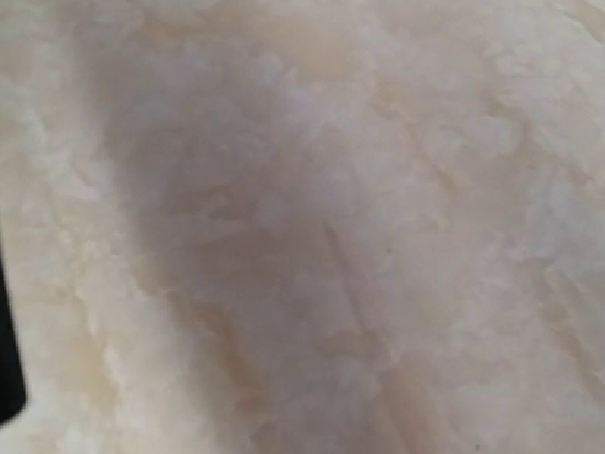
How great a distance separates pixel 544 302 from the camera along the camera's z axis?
32.0cm

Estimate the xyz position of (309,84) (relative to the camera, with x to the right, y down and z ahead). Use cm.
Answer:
(0.3, -6.9, 35.8)

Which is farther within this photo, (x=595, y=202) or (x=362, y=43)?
(x=362, y=43)

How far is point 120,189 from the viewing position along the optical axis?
0.314 meters

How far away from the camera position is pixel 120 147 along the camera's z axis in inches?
12.75

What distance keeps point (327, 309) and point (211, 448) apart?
7.3cm

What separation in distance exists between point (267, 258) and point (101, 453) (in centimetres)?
10.3

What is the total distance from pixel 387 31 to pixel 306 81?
59 millimetres

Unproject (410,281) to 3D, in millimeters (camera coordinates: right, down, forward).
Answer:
(46, 23, 315)

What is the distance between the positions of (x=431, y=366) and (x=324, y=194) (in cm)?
8.9

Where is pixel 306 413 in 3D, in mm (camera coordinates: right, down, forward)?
(2, 71, 280)

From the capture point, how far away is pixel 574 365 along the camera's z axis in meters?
0.307

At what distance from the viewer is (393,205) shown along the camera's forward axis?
0.332 m

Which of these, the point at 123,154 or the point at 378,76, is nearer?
the point at 123,154

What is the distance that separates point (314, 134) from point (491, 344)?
0.125 m

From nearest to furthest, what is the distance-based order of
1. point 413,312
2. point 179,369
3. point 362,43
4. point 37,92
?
point 179,369 < point 413,312 < point 37,92 < point 362,43

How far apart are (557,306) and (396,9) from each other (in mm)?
182

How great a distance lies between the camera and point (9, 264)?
0.289m

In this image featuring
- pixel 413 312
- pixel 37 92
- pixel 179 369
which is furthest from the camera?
pixel 37 92

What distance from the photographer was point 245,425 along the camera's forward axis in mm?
274

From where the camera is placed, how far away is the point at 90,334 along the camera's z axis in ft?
0.921

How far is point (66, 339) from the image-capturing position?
0.913 ft

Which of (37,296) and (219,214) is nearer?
(37,296)
